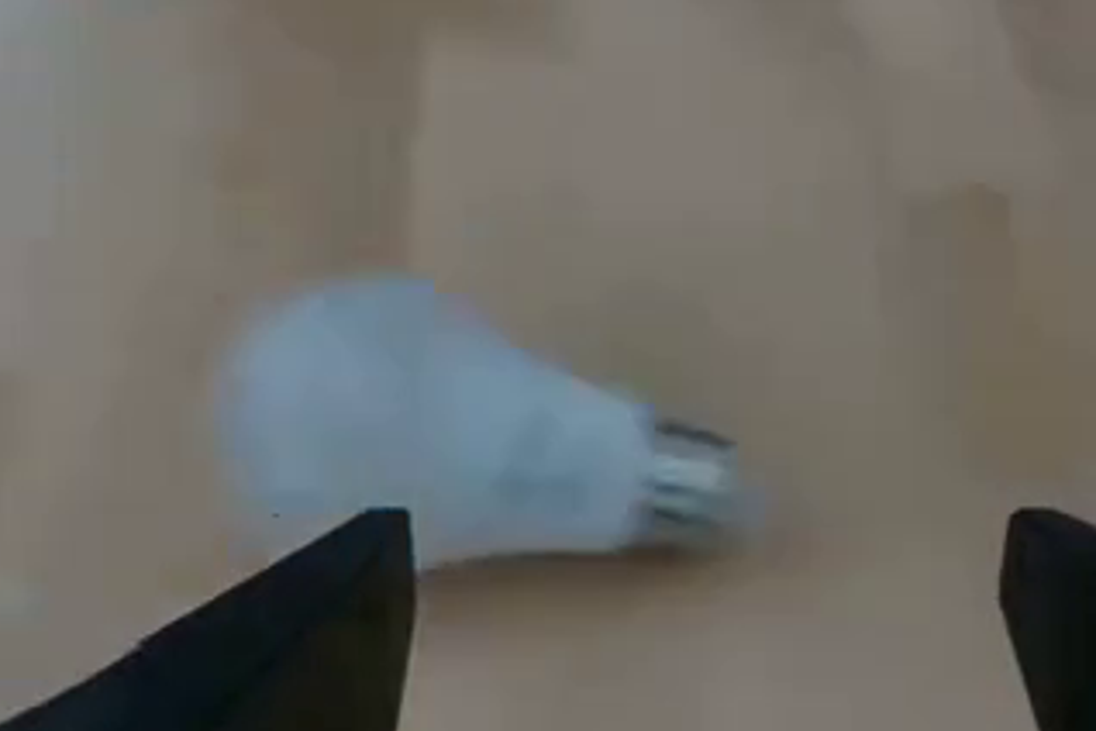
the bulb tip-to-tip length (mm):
91
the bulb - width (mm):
46
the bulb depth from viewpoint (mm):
205
